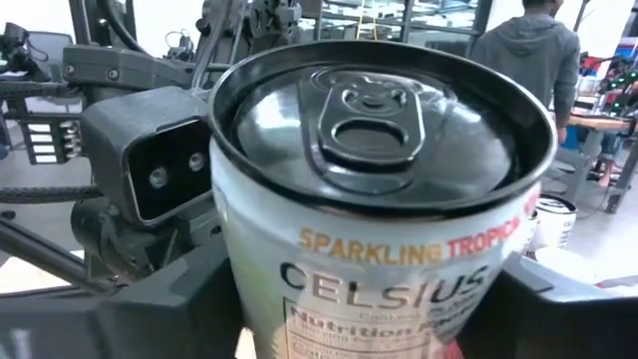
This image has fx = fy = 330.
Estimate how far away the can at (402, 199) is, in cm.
6.1
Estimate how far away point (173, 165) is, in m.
0.143
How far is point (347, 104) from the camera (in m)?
0.073
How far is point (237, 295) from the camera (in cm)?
8.1
